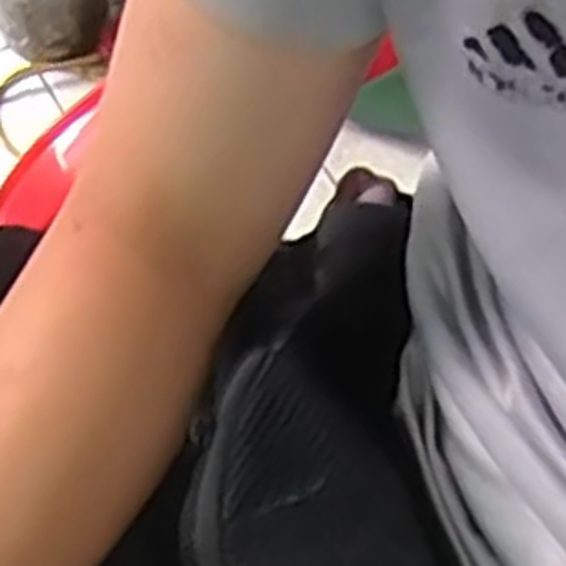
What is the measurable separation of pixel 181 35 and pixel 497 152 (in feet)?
0.319

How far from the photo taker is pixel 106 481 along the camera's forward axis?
0.383 meters

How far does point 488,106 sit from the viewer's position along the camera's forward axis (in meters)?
0.319

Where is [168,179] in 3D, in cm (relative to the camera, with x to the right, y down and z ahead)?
(-3.7, -3.3, 36.7)

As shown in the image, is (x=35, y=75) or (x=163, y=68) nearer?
(x=163, y=68)

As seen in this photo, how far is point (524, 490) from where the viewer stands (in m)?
0.396

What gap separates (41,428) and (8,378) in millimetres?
20

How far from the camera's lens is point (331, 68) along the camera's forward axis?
0.349 m

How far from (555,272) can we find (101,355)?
14.6cm

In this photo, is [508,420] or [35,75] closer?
[508,420]

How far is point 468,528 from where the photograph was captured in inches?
16.48

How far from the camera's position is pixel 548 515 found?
1.280 feet

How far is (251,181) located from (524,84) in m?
0.102

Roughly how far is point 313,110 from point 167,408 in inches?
4.46

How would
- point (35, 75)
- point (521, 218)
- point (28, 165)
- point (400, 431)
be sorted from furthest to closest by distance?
point (35, 75) > point (28, 165) > point (400, 431) > point (521, 218)

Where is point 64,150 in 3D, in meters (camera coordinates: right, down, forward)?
(-0.093, -0.057, 0.480)

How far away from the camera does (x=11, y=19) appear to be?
1126mm

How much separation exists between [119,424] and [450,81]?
0.156m

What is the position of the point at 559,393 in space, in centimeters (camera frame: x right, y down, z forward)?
(9.0, 3.6, 38.8)

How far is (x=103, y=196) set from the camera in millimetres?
376

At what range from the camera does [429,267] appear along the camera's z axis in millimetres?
439

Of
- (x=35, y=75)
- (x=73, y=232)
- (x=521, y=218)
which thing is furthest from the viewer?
(x=35, y=75)
